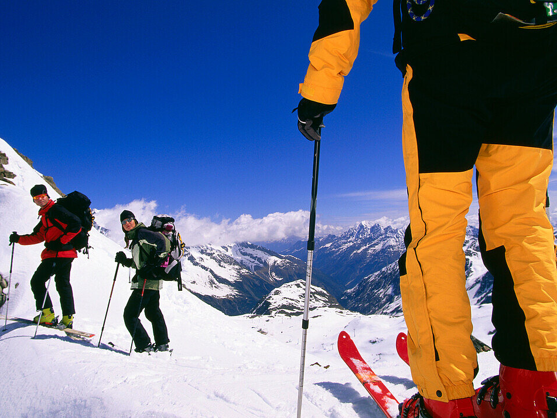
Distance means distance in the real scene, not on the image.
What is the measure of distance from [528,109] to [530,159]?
0.30 metres

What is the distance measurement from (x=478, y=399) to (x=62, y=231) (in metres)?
7.31

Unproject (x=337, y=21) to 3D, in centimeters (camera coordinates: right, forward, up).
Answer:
(41, 210, 131)

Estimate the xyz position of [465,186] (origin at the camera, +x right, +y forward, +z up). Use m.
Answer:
(1.15, 1.86, 0.14)

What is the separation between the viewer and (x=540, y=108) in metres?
1.85

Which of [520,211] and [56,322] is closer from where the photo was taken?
[520,211]

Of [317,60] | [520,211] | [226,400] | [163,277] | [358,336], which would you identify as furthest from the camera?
[358,336]

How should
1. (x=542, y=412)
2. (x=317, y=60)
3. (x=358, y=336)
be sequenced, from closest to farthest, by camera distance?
(x=542, y=412), (x=317, y=60), (x=358, y=336)

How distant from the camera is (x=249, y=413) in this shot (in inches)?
95.9

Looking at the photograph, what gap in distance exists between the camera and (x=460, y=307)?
178 centimetres

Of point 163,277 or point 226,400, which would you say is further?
point 163,277

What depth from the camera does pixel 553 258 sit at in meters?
1.82

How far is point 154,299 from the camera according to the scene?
20.3 feet

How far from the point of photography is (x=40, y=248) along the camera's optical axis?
477 inches

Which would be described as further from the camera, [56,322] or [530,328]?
[56,322]

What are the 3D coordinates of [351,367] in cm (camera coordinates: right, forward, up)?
(78, 322, -170)

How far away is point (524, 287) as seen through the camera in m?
1.72

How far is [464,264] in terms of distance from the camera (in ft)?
6.05

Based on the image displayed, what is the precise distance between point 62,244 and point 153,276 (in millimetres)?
2137

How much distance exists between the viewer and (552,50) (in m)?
1.83

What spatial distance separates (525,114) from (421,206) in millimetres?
820

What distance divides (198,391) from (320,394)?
117 cm

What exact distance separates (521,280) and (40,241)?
804 centimetres
